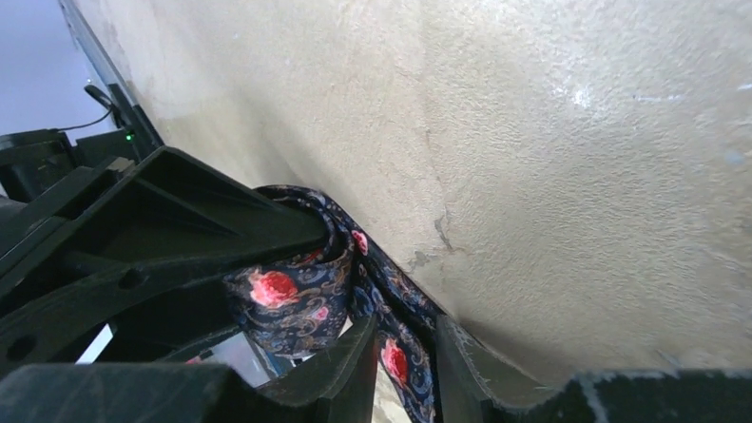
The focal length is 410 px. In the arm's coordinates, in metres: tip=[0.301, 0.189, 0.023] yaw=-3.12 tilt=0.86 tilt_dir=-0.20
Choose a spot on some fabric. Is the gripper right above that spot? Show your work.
Fabric: at (295, 297)
Going straight down, the gripper lands at: (442, 297)
Error right in the image ≈ -0.047 m
Error up in the image ≈ -0.009 m
Image right, in the arm's axes = (cos(yaw), sin(yaw)) = (cos(-3.12), sin(-3.12)) = (-1.000, -0.022)
Image up, in the arm's axes = (-sin(yaw), cos(yaw)) = (0.022, -1.000)
Move = error right × image right + error up × image up = -0.047 × (-1.000, -0.022) + (-0.009) × (0.022, -1.000) = (0.047, 0.010) m
Goal = tip + move = (0.301, 0.189) + (0.047, 0.010) = (0.348, 0.199) m
Length of the move = √(0.047² + 0.010²) = 0.048 m
Lined up (within 0.02 m)? 0.048 ≥ 0.02, so no
